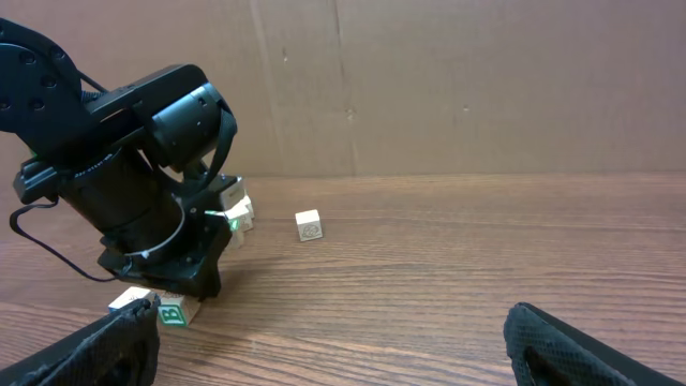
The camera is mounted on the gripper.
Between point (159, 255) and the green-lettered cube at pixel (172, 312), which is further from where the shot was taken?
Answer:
The green-lettered cube at pixel (172, 312), I'd say.
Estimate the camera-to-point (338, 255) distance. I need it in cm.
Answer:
Maybe 43.3 cm.
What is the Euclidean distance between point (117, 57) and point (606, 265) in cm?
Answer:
I'd say 86.8 cm.
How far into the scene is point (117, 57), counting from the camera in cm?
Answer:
Approximately 69.1 cm.
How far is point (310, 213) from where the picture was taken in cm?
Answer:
About 47.7 cm.
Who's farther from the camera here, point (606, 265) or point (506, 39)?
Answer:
Point (506, 39) sits farther back.
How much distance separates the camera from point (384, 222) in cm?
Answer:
The depth is 49.1 cm.
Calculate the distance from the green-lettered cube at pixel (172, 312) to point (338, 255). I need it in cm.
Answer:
It comes to 19.2 cm.
